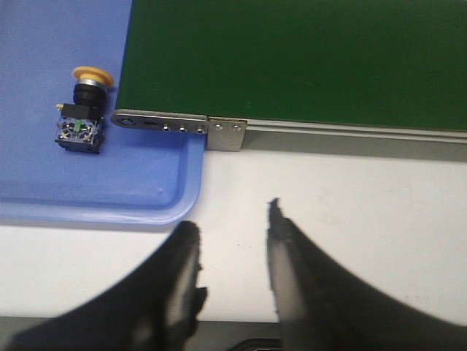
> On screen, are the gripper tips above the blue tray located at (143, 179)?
No.
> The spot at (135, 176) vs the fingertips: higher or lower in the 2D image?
The spot at (135, 176) is higher in the 2D image.
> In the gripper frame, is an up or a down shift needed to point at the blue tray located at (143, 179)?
To aim directly at the blue tray located at (143, 179), the end effector must shift, in its own frame, down.
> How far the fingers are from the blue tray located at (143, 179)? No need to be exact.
About 25 centimeters from the blue tray located at (143, 179).
